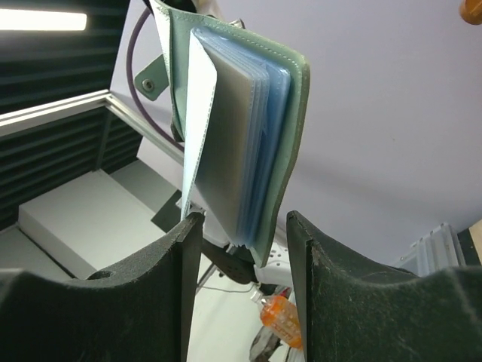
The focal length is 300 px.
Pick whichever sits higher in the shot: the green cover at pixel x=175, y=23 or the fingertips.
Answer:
The green cover at pixel x=175, y=23.
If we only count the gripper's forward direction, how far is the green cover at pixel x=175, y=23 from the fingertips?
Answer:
Approximately 0.080 meters.
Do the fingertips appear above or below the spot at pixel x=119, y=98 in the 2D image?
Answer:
Below.
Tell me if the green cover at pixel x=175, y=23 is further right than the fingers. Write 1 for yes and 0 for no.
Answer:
0
